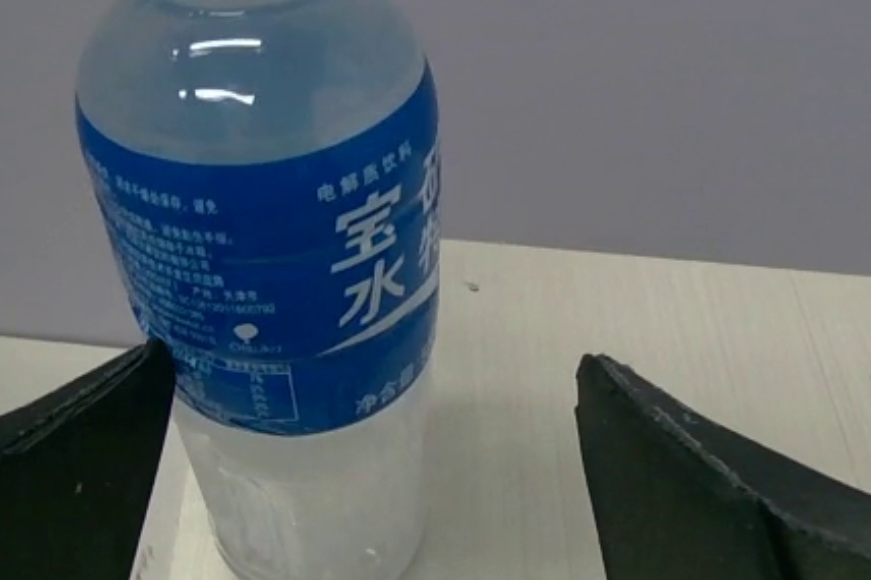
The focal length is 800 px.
Q1. Estimate how much forward motion is left before the fingertips draw even with the bottle.
A1. Close to 13 millimetres.

Q2. Estimate the left/right move needed to align the gripper with the bottle.
A2. Best guess: 16 millimetres left.

